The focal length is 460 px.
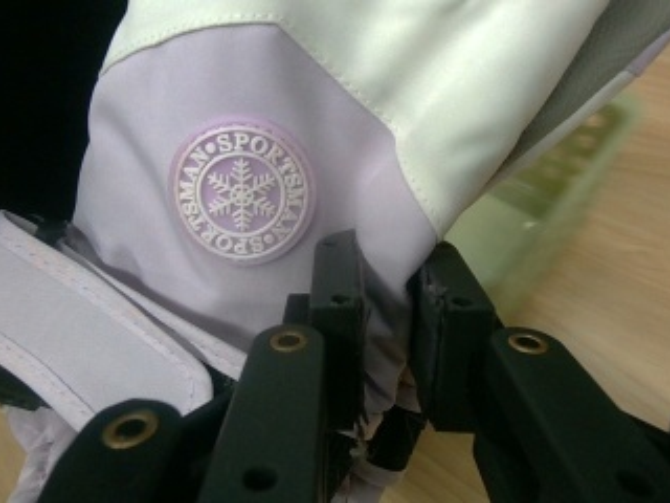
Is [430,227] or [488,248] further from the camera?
[488,248]

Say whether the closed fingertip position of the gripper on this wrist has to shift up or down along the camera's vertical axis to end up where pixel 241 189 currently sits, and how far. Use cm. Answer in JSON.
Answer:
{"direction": "up", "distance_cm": 2.0}

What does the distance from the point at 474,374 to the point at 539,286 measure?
8.08 inches

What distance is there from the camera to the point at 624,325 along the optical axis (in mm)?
239

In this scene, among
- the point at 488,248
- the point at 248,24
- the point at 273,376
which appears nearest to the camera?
the point at 273,376

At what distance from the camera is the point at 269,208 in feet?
0.338

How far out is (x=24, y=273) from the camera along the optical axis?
10.3 centimetres

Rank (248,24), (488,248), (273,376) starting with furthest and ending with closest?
1. (488,248)
2. (248,24)
3. (273,376)

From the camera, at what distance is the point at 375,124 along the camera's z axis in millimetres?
99

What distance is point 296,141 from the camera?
0.098 m

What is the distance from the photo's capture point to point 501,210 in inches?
11.64

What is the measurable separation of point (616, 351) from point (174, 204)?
232 mm

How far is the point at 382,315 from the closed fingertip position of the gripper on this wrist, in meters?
0.012

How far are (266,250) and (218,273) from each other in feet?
0.043

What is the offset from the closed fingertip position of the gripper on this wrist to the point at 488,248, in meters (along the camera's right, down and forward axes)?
(0.087, -0.008, 0.172)

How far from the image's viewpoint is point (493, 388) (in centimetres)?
7.1

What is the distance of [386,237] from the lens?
10.2cm

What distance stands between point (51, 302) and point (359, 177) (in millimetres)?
74

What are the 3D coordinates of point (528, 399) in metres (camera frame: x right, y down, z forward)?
(0.025, 0.019, 0.059)

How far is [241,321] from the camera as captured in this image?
112 mm

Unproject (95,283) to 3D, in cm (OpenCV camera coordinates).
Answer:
(-5.5, 0.7, 10.4)

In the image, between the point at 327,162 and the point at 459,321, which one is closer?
the point at 459,321

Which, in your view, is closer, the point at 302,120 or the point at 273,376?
the point at 273,376

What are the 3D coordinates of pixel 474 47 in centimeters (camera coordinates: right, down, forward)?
(2.7, -4.0, 8.8)

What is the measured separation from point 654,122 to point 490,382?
0.312m

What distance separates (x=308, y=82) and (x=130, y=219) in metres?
0.055

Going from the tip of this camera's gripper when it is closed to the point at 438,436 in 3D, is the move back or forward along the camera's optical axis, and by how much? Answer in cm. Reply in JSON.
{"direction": "forward", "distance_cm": 12.3}
